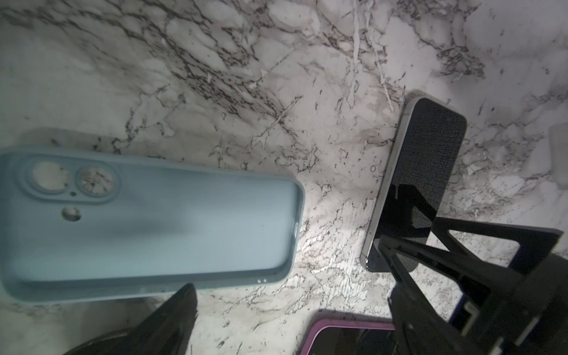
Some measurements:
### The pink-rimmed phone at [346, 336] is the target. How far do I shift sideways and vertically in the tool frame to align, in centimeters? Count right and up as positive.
(+5.2, -11.4)

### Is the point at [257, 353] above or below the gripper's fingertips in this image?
below

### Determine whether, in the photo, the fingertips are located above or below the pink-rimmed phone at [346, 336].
above

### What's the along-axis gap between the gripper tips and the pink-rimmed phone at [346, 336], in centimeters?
4.2

